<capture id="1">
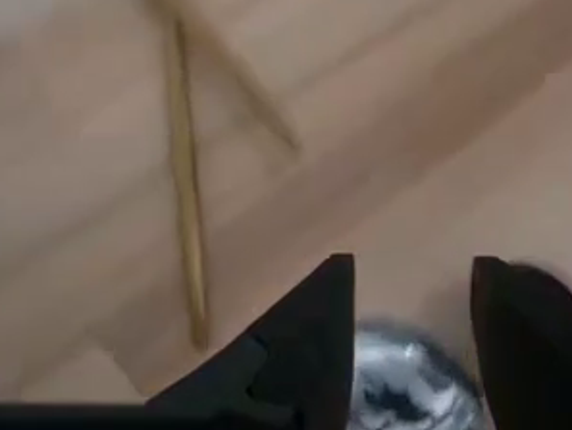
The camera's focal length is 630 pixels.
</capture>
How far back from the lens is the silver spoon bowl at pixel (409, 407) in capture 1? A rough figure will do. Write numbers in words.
one hundred ninety millimetres
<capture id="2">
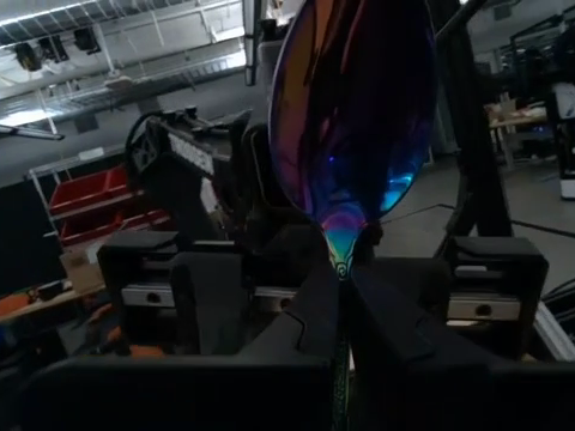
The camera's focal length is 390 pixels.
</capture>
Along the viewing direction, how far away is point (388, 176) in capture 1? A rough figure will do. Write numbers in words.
two hundred six millimetres
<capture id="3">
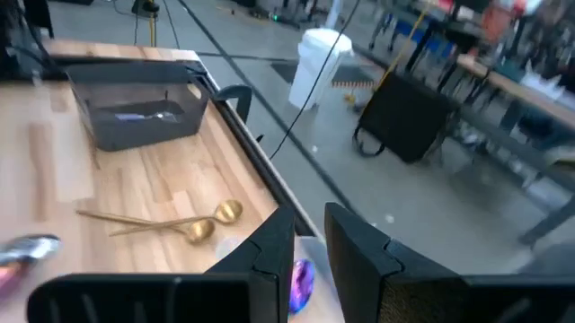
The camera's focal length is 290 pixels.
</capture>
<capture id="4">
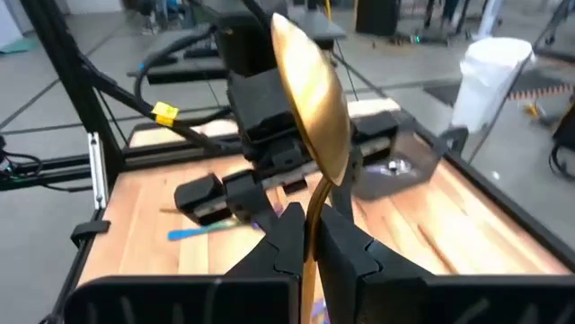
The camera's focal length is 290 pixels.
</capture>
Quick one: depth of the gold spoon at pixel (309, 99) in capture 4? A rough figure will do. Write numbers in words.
seventy millimetres
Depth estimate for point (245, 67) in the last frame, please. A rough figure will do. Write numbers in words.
two hundred thirty-eight millimetres
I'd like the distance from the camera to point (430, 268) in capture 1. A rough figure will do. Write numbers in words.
two hundred one millimetres
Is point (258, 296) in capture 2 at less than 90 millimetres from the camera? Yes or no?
no
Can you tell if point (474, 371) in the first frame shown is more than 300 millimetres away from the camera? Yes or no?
no
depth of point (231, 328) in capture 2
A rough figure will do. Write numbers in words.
one hundred fifty-four millimetres
